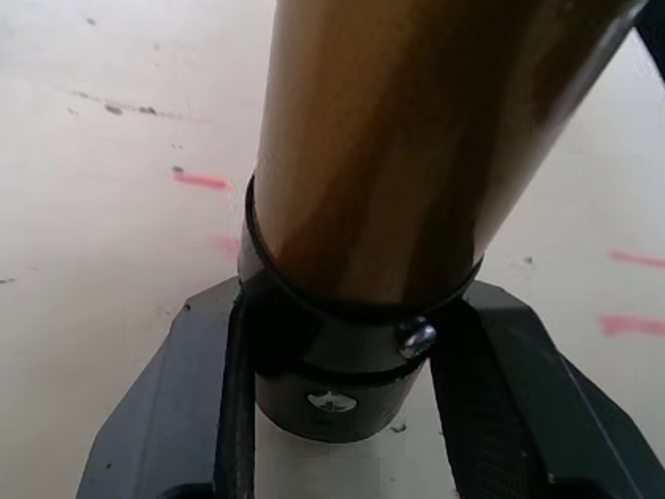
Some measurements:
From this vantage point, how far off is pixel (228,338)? ~7.5 cm
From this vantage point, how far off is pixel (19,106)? ~13.3 cm
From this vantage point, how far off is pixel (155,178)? ~12.8 cm
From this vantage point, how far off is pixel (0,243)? ~10.9 cm
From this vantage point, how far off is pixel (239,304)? ~8.3 cm
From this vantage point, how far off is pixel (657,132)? ~17.5 cm
